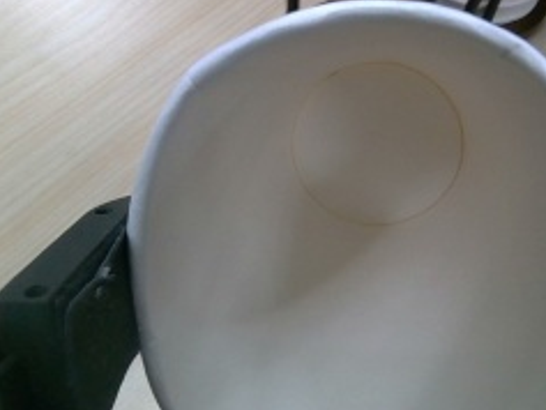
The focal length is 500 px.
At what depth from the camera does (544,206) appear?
0.09 meters

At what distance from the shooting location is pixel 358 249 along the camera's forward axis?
0.13 metres

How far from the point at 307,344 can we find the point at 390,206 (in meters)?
0.05

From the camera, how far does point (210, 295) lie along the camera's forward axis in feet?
0.32

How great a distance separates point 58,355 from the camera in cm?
6.6

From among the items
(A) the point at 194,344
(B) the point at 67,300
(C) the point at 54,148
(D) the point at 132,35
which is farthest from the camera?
(D) the point at 132,35

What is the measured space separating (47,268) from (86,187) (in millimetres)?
206

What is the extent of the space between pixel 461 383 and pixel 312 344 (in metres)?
0.03

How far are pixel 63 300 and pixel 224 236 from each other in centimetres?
4.1

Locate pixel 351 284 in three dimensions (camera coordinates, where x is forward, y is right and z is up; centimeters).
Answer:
(12.4, 2.0, -2.0)

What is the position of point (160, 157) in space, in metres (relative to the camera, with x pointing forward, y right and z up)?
(0.076, -0.017, 0.007)

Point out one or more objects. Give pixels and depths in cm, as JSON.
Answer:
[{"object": "cup", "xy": [383, 259], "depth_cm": 13.0}]

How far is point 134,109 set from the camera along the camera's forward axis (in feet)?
0.94

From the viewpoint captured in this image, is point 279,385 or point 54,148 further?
point 54,148

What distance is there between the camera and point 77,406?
69 mm

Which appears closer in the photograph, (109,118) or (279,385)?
(279,385)

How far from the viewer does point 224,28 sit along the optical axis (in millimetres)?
310

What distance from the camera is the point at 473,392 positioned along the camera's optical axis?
0.09 m
